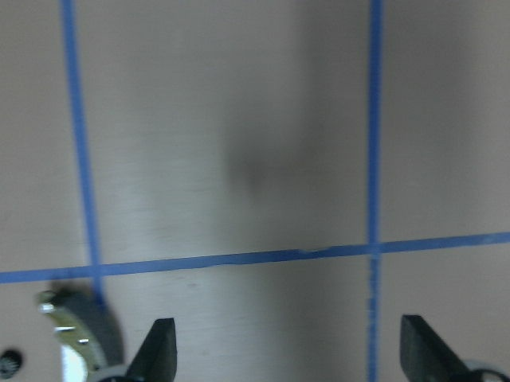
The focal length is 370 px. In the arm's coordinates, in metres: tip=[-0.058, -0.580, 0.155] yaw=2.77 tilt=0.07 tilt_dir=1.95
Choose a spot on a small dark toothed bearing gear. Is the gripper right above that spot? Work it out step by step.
Small dark toothed bearing gear: pixel (11, 358)
Spot straight below the gripper: (263, 231)
Error right in the picture ≈ -0.220 m
Error up in the picture ≈ -0.108 m
Picture right, in the arm's axes = (cos(yaw), sin(yaw)) = (cos(2.77), sin(2.77)) = (-0.932, 0.363)
Picture up, in the arm's axes = (-sin(yaw), cos(yaw)) = (-0.363, -0.932)
Move = error right × picture right + error up × picture up = -0.220 × (-0.932, 0.363) + (-0.108) × (-0.363, -0.932) = (0.244, 0.021) m
New position = tip + move = (-0.058, -0.580) + (0.244, 0.021) = (0.186, -0.559) m
Length of the move = √(0.244² + 0.021²) = 0.245 m
Lined up (within 0.02 m)? 0.245 ≥ 0.02, so no
